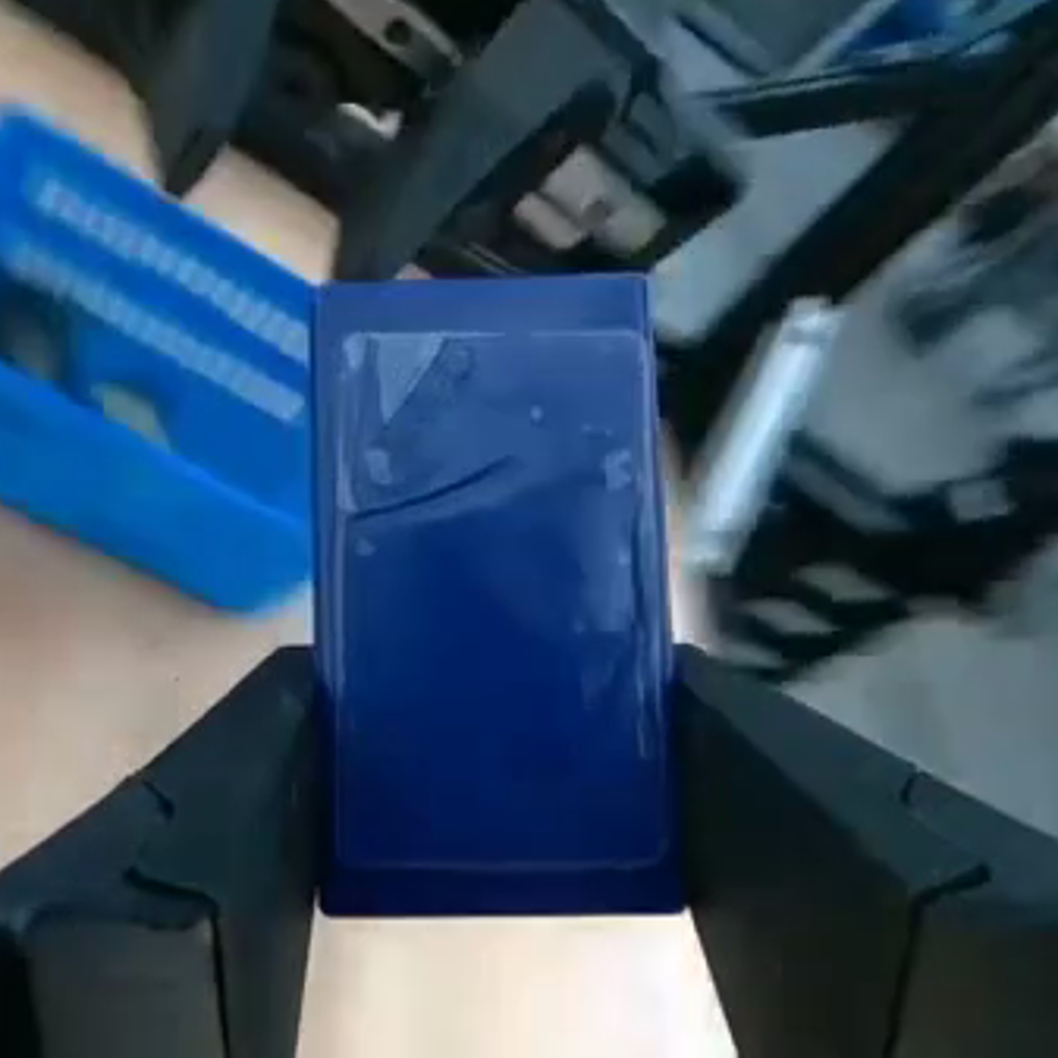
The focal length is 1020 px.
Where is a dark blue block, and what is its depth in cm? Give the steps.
Position in the image: (494, 638)
Edge pixels: (487, 280), (502, 911)
Span in the image = sqrt((502 - 487)^2 + (911 - 280)^2) = 631 px
Physical span ≈ 5.7 cm
Depth = focal length * physical span / span in the image = 1020 * 5.7 / 631 = 9.2 cm
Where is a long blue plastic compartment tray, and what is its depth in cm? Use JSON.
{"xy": [186, 306], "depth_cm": 34.3}
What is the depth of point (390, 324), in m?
0.10
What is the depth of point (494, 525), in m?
0.09
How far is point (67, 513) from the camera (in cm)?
28.4
